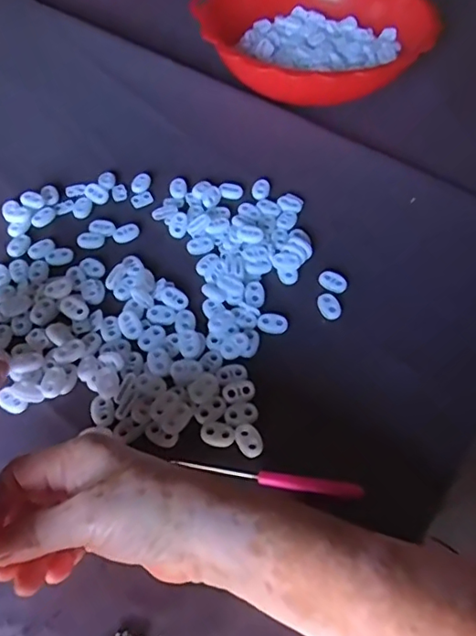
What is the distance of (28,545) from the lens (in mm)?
258

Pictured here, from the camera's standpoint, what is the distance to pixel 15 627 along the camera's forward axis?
29.4 centimetres

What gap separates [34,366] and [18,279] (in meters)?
0.09

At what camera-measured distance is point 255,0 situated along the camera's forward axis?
62.3cm

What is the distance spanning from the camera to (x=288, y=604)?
0.861ft

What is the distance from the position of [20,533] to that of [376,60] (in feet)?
1.87

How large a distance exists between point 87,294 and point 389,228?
0.826 feet

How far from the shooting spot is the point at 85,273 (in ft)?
1.40

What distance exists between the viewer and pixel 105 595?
30.2 cm

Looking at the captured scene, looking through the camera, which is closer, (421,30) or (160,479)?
(160,479)

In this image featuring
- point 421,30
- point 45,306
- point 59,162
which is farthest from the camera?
point 421,30

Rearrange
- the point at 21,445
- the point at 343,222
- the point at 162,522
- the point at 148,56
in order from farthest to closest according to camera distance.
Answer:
the point at 148,56, the point at 343,222, the point at 21,445, the point at 162,522

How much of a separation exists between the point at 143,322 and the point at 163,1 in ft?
2.06

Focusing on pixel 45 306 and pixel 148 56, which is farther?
pixel 148 56

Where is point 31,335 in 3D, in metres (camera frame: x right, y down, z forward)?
(-0.149, 0.012, 0.390)

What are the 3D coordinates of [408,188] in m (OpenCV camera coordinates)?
(0.156, -0.118, 0.493)

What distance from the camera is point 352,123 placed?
531 millimetres

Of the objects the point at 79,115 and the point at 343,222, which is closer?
the point at 343,222

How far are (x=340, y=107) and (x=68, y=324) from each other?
33.5 centimetres

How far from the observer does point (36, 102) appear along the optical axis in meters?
0.56

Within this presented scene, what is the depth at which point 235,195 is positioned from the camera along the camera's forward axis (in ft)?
1.59

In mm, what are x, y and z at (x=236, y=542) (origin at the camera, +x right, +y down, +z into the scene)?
(-1, 103, 252)

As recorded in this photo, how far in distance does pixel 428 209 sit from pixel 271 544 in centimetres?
33.9
